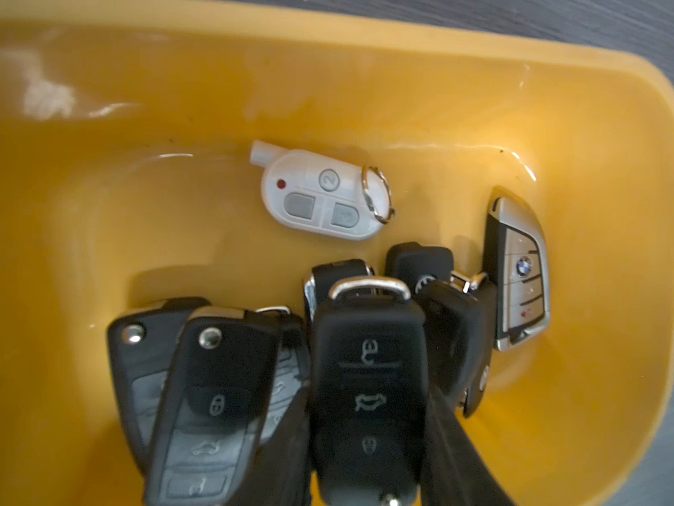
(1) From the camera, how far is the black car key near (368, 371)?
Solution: 7.7cm.
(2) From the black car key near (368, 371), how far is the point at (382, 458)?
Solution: 2.1cm.
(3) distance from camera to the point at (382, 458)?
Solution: 7.6cm.
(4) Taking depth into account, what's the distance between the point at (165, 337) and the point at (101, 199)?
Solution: 5.0cm.
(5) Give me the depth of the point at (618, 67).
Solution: 7.9cm.
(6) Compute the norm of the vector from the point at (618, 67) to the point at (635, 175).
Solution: 4.5cm.
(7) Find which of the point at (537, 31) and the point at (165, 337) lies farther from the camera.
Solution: The point at (537, 31).
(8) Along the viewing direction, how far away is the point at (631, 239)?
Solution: 10.8cm.
